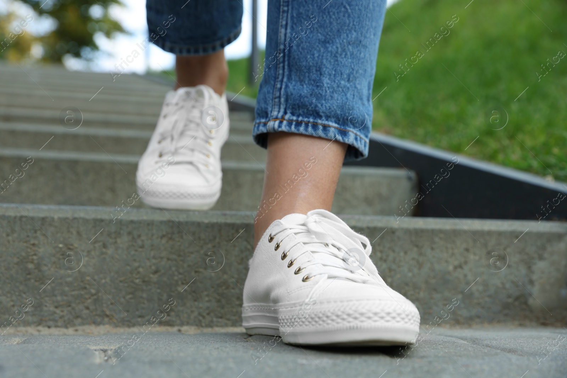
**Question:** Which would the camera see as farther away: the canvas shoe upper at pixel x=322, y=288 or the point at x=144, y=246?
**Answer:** The point at x=144, y=246 is farther.

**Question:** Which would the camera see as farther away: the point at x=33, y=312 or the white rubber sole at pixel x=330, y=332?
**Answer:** The point at x=33, y=312 is farther.

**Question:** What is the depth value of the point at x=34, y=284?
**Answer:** Estimated at 31 in.

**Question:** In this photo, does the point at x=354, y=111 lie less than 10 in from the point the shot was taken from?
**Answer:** no

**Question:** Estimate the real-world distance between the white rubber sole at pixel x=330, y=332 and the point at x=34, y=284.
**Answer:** Around 14 in, point to point.

